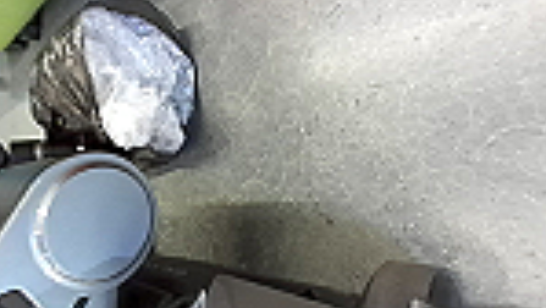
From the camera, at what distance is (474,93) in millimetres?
355

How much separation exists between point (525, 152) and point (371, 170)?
15.5 cm

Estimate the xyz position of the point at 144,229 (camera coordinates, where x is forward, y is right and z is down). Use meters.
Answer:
(0.336, -0.132, 0.077)

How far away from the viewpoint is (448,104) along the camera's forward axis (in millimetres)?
369

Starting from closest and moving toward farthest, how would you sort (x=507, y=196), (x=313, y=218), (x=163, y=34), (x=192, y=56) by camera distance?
(x=507, y=196), (x=313, y=218), (x=163, y=34), (x=192, y=56)

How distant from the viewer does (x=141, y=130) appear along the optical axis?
0.50 m

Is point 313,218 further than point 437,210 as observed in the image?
Yes

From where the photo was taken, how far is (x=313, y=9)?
46.1cm

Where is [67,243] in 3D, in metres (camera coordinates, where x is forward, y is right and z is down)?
(0.283, -0.179, 0.078)

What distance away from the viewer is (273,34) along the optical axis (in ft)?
1.64

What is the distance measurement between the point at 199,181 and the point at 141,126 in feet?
0.52

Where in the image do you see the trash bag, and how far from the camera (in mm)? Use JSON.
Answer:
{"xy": [141, 82], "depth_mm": 500}

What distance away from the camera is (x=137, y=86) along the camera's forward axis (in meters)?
0.50

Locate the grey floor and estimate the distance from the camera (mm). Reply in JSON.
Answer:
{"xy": [368, 119], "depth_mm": 423}

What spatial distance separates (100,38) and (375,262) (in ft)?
1.61

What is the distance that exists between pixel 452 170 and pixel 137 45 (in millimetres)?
466

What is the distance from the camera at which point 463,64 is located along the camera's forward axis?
359 mm

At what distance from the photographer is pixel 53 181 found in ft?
0.91

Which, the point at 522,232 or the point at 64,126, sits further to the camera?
the point at 64,126
